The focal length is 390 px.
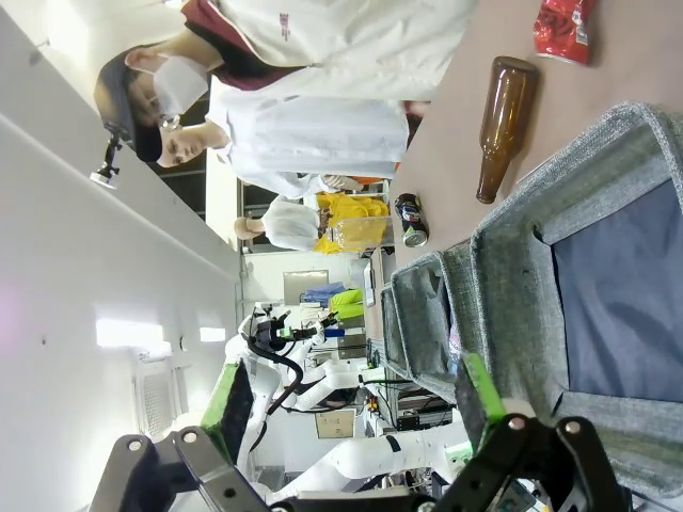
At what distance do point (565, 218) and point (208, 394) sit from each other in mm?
4112

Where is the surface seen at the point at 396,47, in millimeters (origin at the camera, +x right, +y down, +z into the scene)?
(98, -388, 617)

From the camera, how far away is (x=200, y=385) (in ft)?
11.951

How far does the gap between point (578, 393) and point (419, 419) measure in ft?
6.832

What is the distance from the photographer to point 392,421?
88.32 inches

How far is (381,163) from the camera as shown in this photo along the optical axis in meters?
1.311

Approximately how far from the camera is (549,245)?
37.8cm

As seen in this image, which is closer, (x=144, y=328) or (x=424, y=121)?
(x=424, y=121)

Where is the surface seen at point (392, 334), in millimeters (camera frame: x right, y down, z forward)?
(141, 199, 1070)

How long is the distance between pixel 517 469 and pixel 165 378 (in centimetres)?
340.3

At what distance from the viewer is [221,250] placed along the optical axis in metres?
5.030

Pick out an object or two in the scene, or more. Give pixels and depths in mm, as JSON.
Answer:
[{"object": "Can basket", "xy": [598, 159], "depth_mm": 225}, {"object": "red can", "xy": [561, 27], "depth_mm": 252}]

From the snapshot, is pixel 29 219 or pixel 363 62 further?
pixel 29 219

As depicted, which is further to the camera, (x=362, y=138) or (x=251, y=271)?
(x=251, y=271)

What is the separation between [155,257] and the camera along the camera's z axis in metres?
3.138

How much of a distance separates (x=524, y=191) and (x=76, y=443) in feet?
7.917

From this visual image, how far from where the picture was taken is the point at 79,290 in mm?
2019

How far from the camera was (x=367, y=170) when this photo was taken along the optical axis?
1.347m
